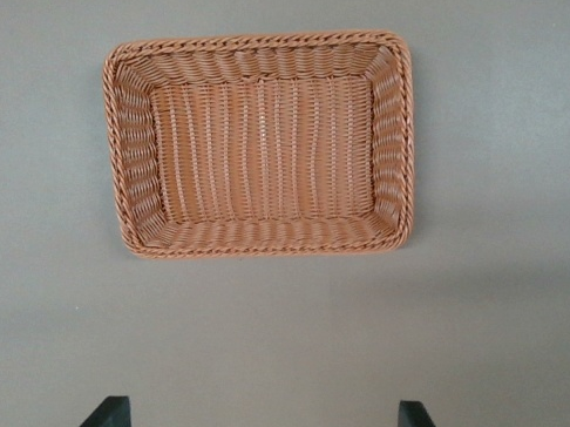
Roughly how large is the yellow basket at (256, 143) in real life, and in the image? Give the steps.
True span: about 34.4 cm
Opposite edges: (110, 150), (412, 139)
Apparent span = sqrt((412 - 110)^2 + (150 - 139)^2) = 302 px
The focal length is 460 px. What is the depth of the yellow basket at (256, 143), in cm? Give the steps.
Depth = focal length * true span / apparent span = 460 * 34.4 / 302 = 52.4 cm
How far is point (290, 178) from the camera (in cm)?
57.8
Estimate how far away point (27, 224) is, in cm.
60.3
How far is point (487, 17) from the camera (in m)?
0.54
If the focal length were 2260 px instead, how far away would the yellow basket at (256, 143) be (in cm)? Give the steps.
Depth = focal length * true span / apparent span = 2260 * 34.4 / 302 = 257.4 cm
